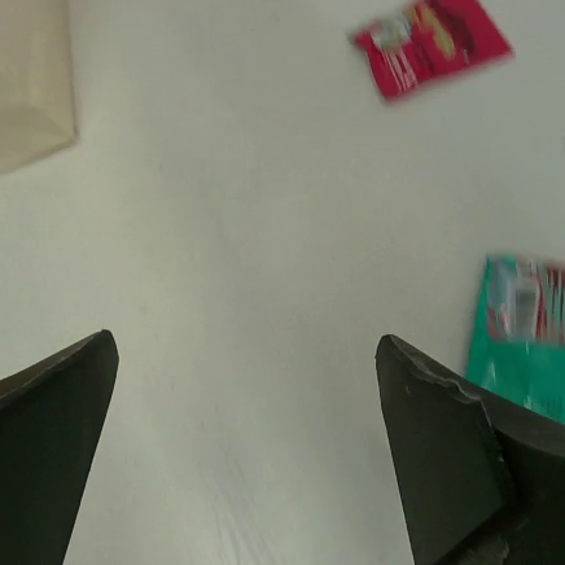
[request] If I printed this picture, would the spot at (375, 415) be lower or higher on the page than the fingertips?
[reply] lower
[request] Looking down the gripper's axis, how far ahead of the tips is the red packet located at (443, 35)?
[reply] 33.2 cm
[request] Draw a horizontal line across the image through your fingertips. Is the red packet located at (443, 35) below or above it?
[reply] above
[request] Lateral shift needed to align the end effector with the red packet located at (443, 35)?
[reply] 14.5 cm right
